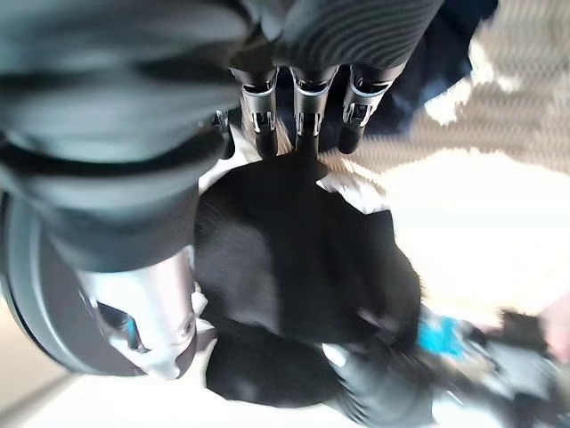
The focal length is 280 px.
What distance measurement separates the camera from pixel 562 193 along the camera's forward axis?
0.301 metres

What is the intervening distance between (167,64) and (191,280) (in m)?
0.075

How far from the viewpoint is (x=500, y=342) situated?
0.197m

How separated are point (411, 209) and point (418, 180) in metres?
0.049

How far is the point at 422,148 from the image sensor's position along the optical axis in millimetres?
322

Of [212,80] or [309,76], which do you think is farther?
[309,76]

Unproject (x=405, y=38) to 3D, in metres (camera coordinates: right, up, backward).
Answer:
(0.033, 0.046, -0.069)

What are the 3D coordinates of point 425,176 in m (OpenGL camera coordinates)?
(0.189, 0.062, -0.347)

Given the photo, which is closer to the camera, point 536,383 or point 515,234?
point 536,383

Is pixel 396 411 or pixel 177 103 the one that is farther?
pixel 396 411

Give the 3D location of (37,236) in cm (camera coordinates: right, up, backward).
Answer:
(-10.2, -0.4, -12.3)

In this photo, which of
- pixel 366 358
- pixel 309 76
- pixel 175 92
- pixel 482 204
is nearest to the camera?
pixel 175 92

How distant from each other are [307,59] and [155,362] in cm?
12.1

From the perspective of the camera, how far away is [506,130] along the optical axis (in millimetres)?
283

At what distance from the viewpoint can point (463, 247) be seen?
1.344 ft

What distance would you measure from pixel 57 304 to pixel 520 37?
374mm

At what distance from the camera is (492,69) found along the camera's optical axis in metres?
0.250

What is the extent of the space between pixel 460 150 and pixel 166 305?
344 mm

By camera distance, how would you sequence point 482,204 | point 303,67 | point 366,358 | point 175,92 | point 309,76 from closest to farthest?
point 175,92 → point 303,67 → point 309,76 → point 366,358 → point 482,204

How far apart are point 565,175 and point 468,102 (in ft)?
0.430

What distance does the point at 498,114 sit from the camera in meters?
0.275

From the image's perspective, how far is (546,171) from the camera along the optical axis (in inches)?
11.58

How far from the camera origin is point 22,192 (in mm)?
51
